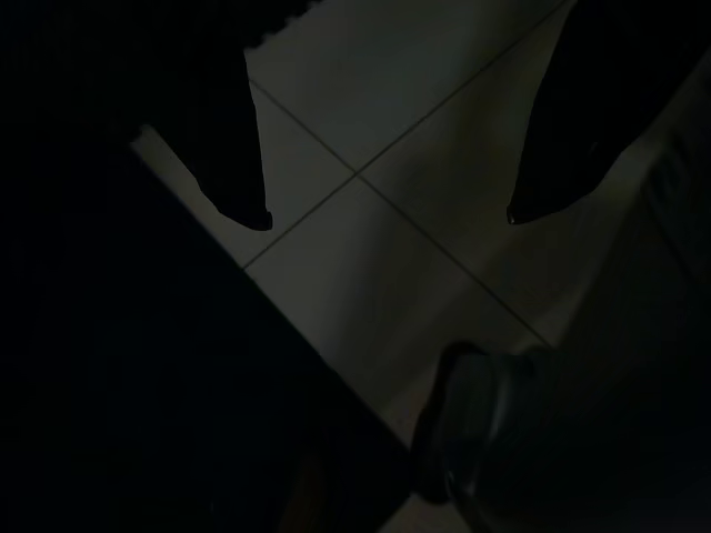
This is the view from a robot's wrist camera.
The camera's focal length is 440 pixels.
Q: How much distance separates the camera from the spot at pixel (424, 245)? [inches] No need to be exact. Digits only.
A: 25
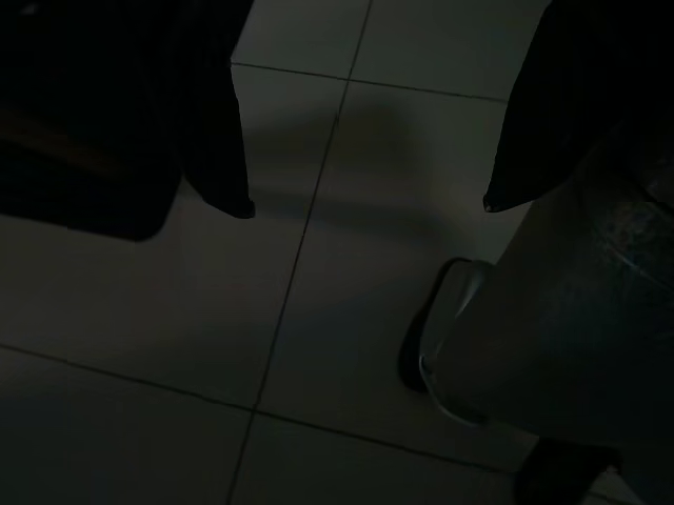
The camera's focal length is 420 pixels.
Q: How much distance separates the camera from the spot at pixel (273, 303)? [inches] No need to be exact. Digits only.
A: 24
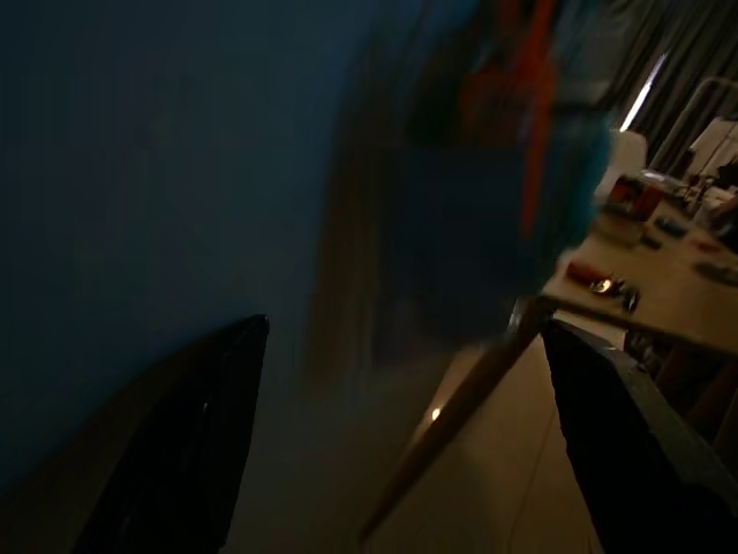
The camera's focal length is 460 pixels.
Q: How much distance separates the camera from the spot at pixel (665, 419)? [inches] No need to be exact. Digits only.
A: 3
